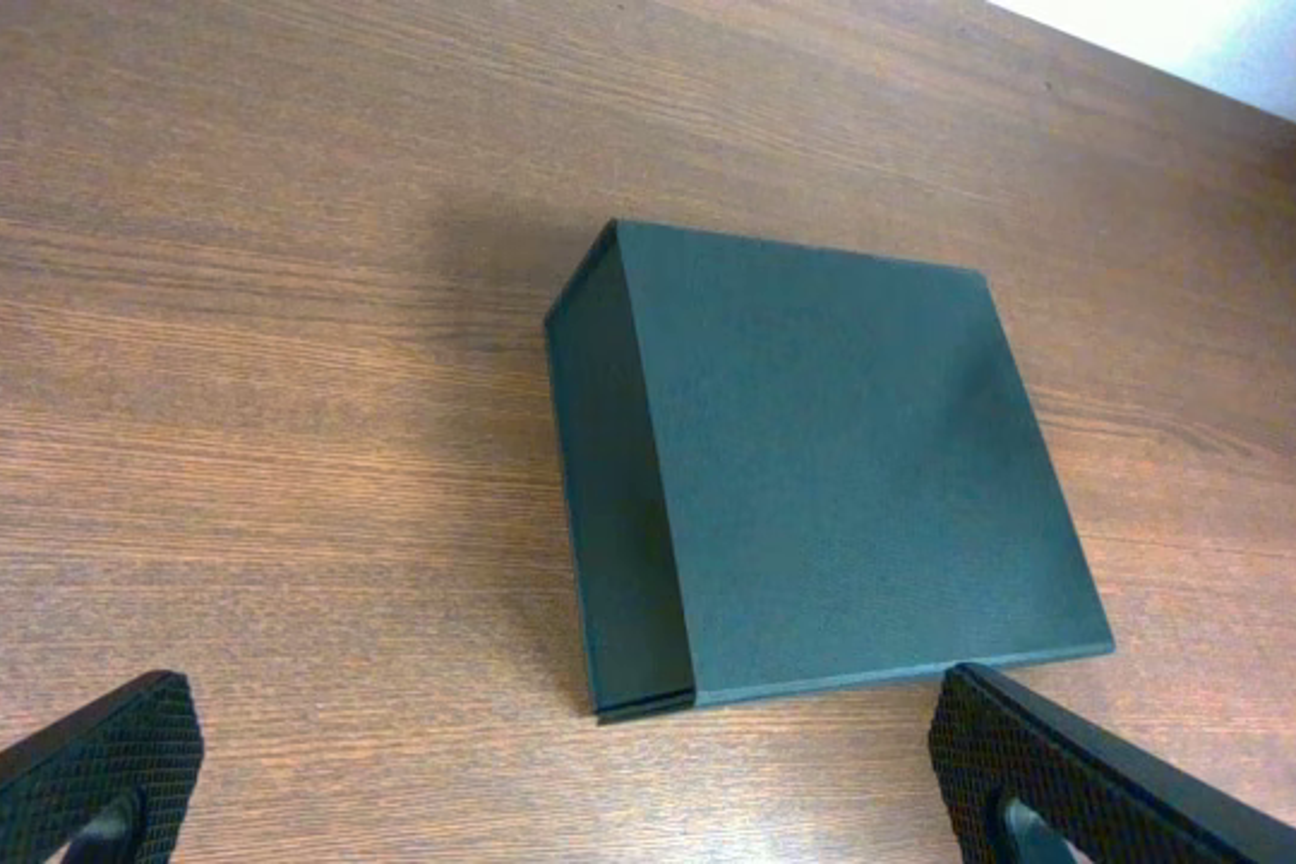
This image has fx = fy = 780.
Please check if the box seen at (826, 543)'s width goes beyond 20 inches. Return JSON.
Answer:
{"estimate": false}
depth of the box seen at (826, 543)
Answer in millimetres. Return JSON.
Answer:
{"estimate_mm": 281}
